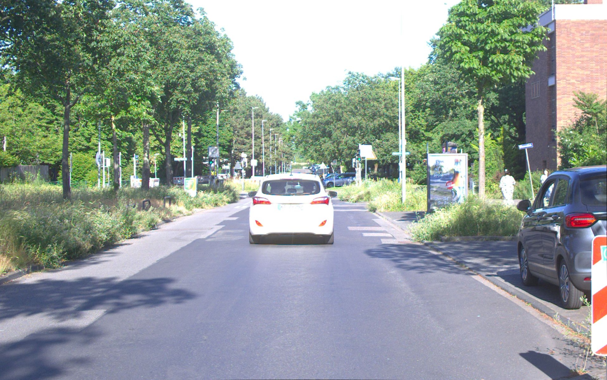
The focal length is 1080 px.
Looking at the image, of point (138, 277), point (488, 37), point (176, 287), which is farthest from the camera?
point (488, 37)

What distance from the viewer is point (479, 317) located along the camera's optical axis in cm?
1159

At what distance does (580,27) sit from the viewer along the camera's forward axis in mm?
57795

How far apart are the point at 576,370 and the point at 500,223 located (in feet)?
48.4

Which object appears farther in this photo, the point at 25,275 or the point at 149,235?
the point at 149,235

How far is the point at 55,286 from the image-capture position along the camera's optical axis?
15327mm

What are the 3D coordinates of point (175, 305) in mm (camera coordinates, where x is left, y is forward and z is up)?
(1451, 12459, -1364)

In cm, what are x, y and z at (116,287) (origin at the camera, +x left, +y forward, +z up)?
(251, 1473, -137)

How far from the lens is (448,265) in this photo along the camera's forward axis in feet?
59.8

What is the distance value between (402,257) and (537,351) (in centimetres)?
1033

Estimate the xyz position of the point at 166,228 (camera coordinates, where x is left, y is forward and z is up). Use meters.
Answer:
(3.81, 30.52, -1.17)

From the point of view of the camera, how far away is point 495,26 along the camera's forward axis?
2407 cm

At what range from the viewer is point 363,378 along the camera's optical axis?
315 inches

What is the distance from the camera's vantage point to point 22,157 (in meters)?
59.9

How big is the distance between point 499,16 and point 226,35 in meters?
27.2

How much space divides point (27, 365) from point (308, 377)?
2361 mm

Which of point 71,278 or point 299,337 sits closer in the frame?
point 299,337

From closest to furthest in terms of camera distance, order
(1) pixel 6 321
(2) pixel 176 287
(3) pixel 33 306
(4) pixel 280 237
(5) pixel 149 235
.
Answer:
(1) pixel 6 321 < (3) pixel 33 306 < (2) pixel 176 287 < (4) pixel 280 237 < (5) pixel 149 235

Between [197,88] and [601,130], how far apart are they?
17733mm

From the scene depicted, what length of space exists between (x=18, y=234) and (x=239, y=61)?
137ft

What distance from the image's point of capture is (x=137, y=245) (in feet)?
78.8

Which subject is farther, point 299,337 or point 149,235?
point 149,235

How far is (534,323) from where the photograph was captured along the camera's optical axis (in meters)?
11.3
